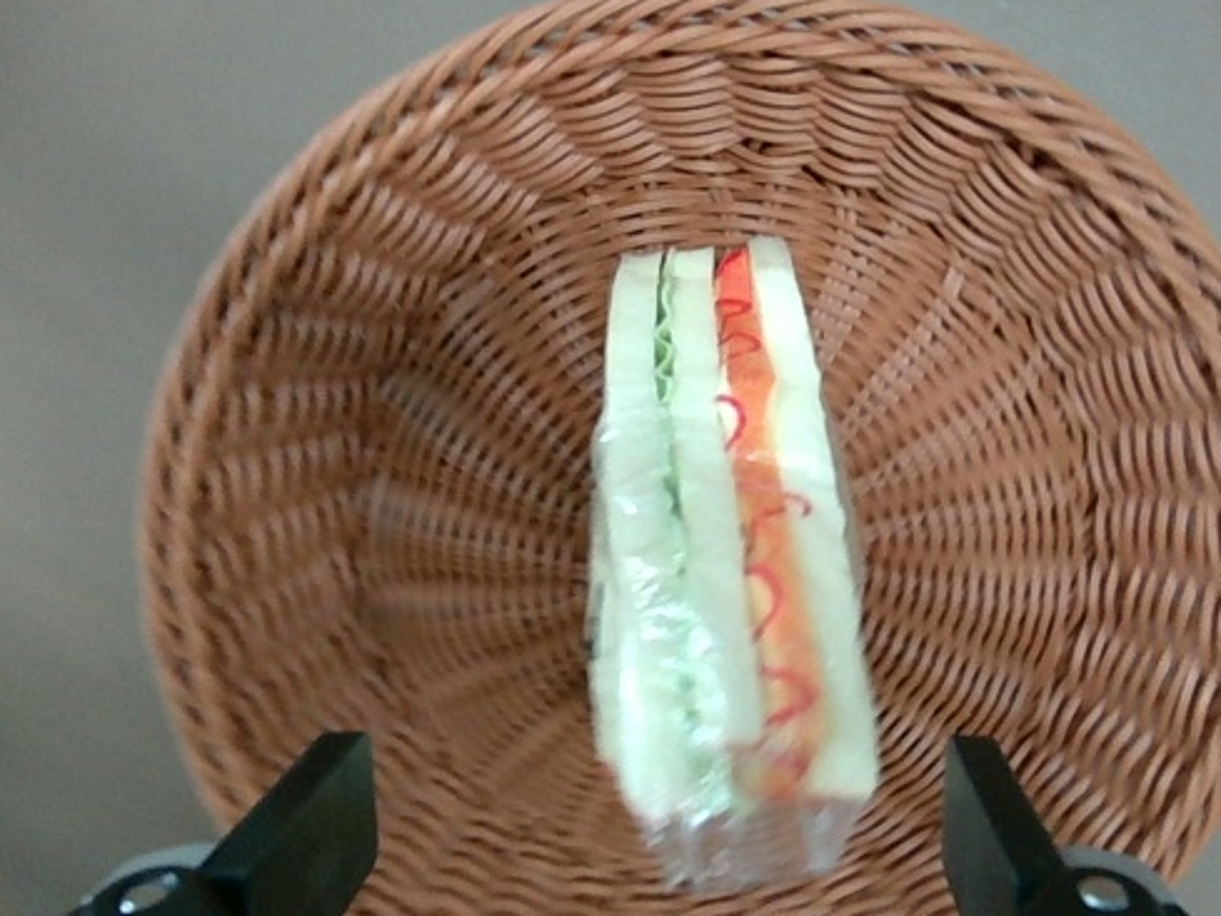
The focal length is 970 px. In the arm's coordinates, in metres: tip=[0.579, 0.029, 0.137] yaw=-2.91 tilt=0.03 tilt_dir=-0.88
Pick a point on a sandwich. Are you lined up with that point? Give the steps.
Sandwich: pixel (720, 580)
Spot straight below the gripper: (672, 713)
Error right in the picture ≈ 0.009 m
Error up in the picture ≈ 0.020 m
Picture right, in the arm's axes = (cos(yaw), sin(yaw)) = (cos(-2.91), sin(-2.91)) = (-0.973, -0.230)
Picture up, in the arm's axes = (-sin(yaw), cos(yaw)) = (0.230, -0.973)
Move = error right × picture right + error up × picture up = 0.009 × (-0.973, -0.230) + 0.020 × (0.230, -0.973) = (-0.004, -0.022) m
Goal = tip + move = (0.579, 0.029) + (-0.004, -0.022) = (0.575, 0.007) m
Length of the move = √((-0.004)² + (-0.022)²) = 0.022 m
Lined up (within 0.02 m)? 0.022 ≥ 0.02, so no
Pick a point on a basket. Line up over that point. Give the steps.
Basket: pixel (1129, 330)
Spot straight below the gripper: (672, 713)
Error right in the picture ≈ 0.114 m
Error up in the picture ≈ 0.066 m
Picture right, in the arm's axes = (cos(yaw), sin(yaw)) = (cos(-2.91), sin(-2.91)) = (-0.973, -0.230)
Picture up, in the arm's axes = (-sin(yaw), cos(yaw)) = (0.230, -0.973)
Move = error right × picture right + error up × picture up = 0.114 × (-0.973, -0.230) + 0.066 × (0.230, -0.973) = (-0.096, -0.090) m
Goal = tip + move = (0.579, 0.029) + (-0.096, -0.090) = (0.483, -0.061) m
Length of the move = √((-0.096)² + (-0.090)²) = 0.132 m
Lined up before moving (within 0.02 m)? 0.132 ≥ 0.02, so no
